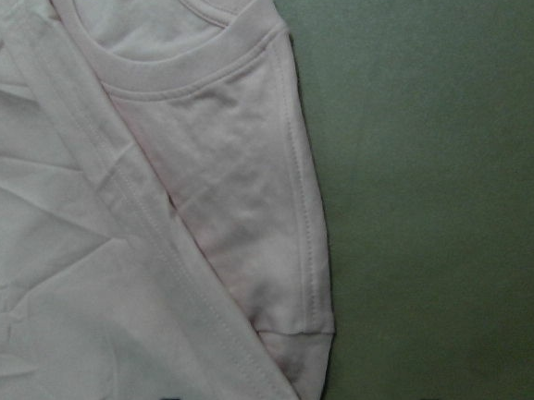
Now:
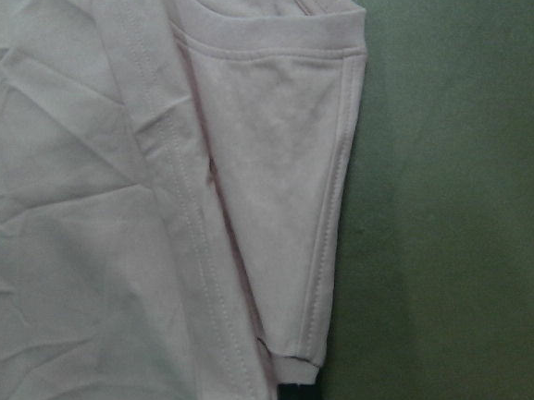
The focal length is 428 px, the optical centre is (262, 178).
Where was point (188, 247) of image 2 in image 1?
[168, 282]
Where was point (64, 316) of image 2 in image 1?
[81, 380]
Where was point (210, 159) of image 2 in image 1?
[168, 194]
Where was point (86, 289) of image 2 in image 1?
[93, 350]
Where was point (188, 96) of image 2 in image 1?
[131, 143]
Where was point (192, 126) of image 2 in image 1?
[142, 168]
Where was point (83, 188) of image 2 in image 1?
[69, 257]
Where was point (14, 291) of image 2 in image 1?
[36, 369]
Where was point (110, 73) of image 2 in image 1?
[65, 146]
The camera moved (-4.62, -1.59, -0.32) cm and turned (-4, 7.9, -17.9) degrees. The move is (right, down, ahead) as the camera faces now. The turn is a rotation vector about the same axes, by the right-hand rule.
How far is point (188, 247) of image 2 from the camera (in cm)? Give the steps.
Same point in image 1: (168, 282)
Lens distortion: small
Without the rotation = (168, 282) rotated by (4, -7.9, 17.9) degrees = (82, 211)
Parallax in x = 82 - 188 = -106 px
Pixels from centre = 82 - 262 = -180 px
Depth = (focal length · move right - pixels from centre · move ahead) / parallax = (428 · (-4.62) - (-180) · (-0.32)) / (-106) = (-1977.36 - 57.6) / (-106) = -2034.96 / (-106) = 19.2 cm
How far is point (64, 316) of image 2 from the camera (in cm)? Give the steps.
Same point in image 1: (81, 380)
Lens distortion: small
Without the rotation = (81, 380) rotated by (4, -7.9, 17.9) degrees = (-40, 282)
Parallax in x = -40 - 64 = -104 px
Pixels from centre = -40 - 262 = -302 px
Depth = (focal length · move right - pixels from centre · move ahead) / parallax = (428 · (-4.62) - (-302) · (-0.32)) / (-104) = (-1977.36 - 96.64) / (-104) = -2074 / (-104) = 19.9 cm
